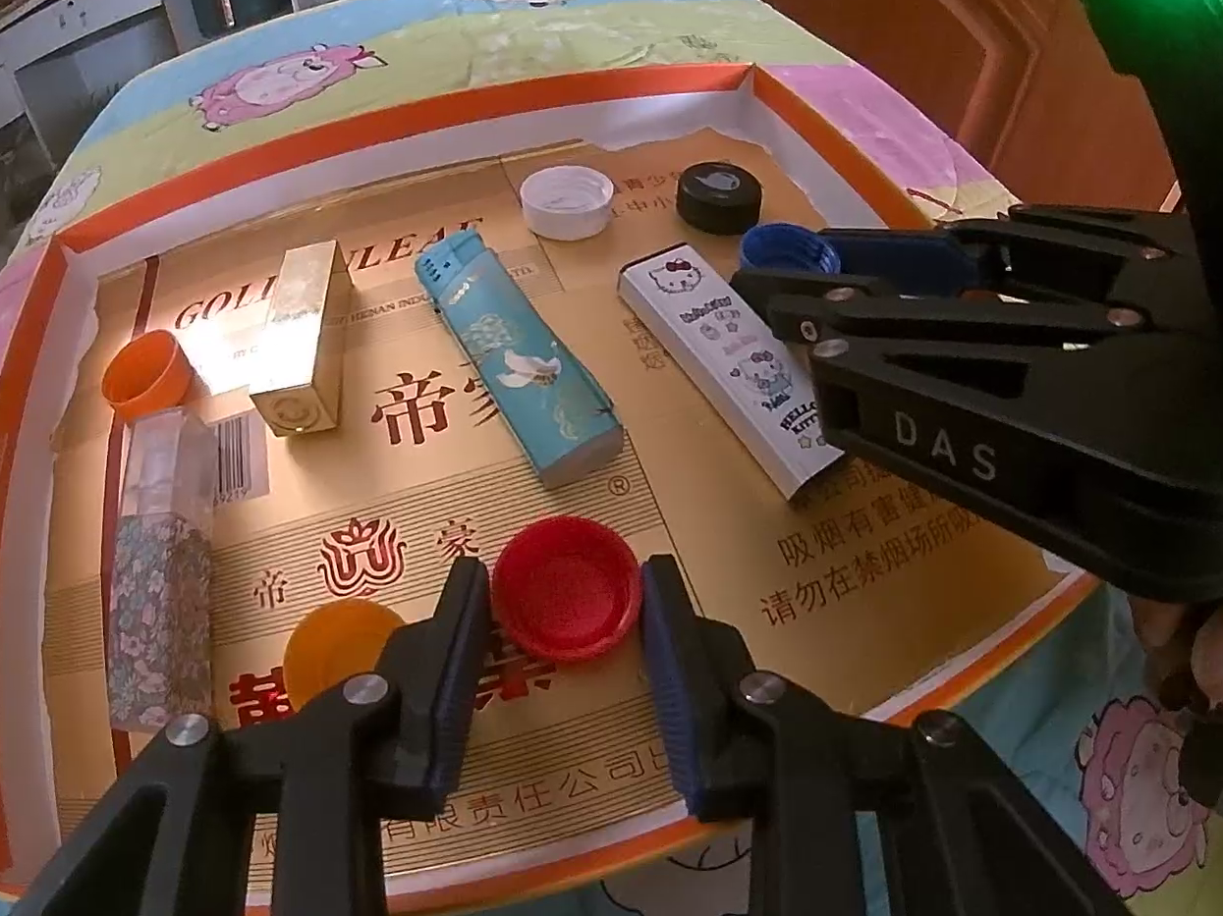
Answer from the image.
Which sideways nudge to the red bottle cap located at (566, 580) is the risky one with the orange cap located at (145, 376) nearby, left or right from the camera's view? Left
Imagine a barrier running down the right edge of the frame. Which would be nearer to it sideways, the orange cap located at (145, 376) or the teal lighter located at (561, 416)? The teal lighter
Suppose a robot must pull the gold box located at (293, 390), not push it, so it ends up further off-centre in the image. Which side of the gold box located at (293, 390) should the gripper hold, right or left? Left
